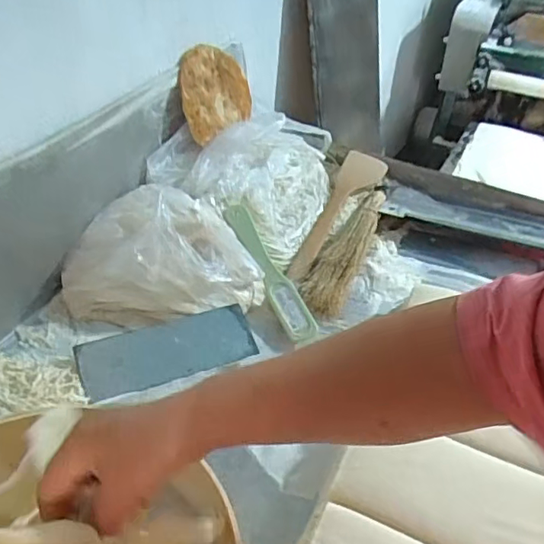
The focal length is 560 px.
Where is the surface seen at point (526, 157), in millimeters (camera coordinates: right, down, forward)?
(769, -346, 1696)

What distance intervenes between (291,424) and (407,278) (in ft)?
1.45

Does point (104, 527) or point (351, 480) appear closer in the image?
point (104, 527)

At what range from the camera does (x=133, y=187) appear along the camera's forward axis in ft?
2.53

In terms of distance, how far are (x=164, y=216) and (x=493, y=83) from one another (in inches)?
56.13

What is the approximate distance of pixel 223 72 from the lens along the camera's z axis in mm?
879

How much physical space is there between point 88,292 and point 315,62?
74.2 centimetres

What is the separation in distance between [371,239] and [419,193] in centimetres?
13.4

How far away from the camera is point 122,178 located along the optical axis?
0.75 meters

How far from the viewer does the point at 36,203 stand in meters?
0.65

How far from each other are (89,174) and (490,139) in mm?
1317

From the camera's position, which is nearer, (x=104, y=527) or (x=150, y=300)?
(x=104, y=527)

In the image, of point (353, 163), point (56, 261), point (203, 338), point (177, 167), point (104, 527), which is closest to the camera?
point (104, 527)

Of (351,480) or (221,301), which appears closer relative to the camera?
(351,480)

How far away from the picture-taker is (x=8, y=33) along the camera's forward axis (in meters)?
1.02

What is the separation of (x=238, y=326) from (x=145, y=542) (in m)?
0.29

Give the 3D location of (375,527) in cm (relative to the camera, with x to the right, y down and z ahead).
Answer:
(8.4, 20.7, 45.5)

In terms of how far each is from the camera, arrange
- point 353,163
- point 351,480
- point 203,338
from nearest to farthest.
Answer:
point 351,480 → point 203,338 → point 353,163

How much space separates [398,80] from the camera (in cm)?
191.1

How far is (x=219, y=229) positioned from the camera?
0.73m

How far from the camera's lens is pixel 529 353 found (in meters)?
0.30

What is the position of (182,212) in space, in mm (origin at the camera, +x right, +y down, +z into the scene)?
(-112, -74, 704)

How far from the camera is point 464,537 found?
45.3 cm
